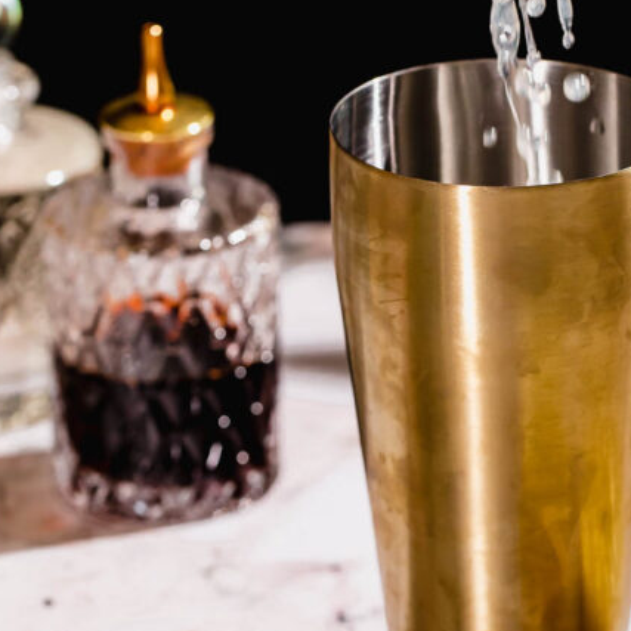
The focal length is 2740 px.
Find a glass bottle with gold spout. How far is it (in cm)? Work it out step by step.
Location: (164, 316)
Endpoints: (155, 25), (169, 516)
Span in pixels = sqrt((169 - 155)^2 + (516 - 25)^2) = 491 px
Real span ≈ 14.7 cm
Distance = focal length * real span / span in pixels = 2740 * 14.7 / 491 = 82.0 cm
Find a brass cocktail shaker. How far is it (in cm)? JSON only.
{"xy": [507, 383], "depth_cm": 66.4}
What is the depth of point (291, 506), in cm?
82.4
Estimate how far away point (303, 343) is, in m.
0.929
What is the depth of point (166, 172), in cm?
81.1
